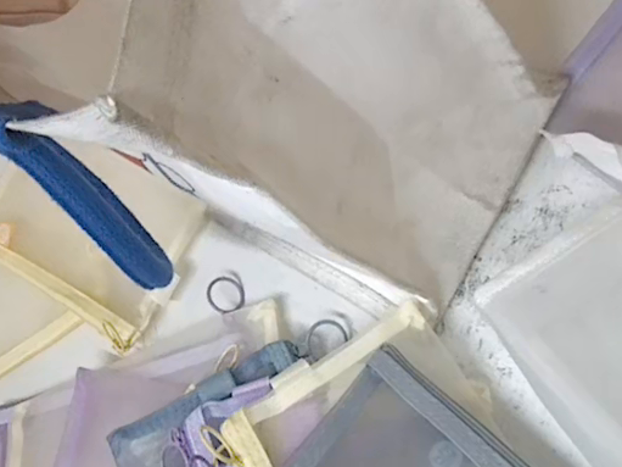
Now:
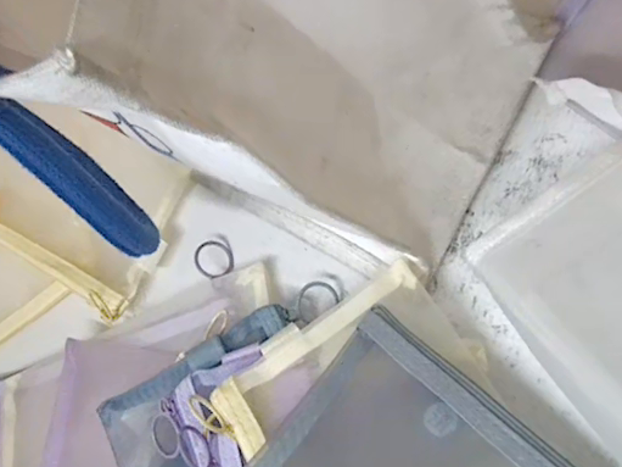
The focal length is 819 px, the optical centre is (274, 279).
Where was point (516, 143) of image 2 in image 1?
[524, 193]
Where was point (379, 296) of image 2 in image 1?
[387, 336]
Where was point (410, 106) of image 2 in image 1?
[423, 154]
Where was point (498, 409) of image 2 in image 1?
[502, 449]
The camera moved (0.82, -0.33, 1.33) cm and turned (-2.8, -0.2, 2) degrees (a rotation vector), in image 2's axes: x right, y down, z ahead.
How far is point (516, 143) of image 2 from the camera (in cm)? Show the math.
Match in image 1: (524, 193)
Lens distortion: small, but non-square pixels can throw off triangulation
Estimated depth ~ 41.5 cm
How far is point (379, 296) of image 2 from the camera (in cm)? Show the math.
Match in image 1: (387, 336)
Lens distortion: small
Corrected for the turn = (387, 336) rotated by (2.8, 0.2, -2) degrees = (391, 292)
Disparity in x = 391 - 379 = 12 px
Pixels from centre = 391 - 274 = 117 px
Depth = (focal length * move right - pixels from centre * move ahead) / disparity = (819 * 0.82 - 117 * 1.33) / 12 = (671.58 - 155.61) / 12 = 515.97 / 12 = 43.0 cm
